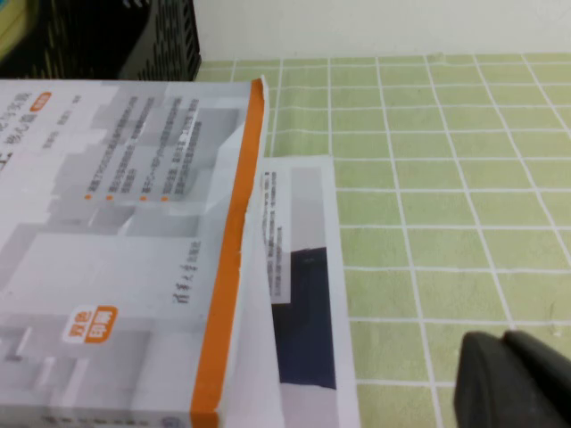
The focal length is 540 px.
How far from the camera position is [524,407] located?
8.3 centimetres

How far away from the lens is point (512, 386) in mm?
89

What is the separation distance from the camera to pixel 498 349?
0.102m

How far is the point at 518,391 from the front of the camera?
8.7cm

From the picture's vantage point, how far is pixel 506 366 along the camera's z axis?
0.312ft

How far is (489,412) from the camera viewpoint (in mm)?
84
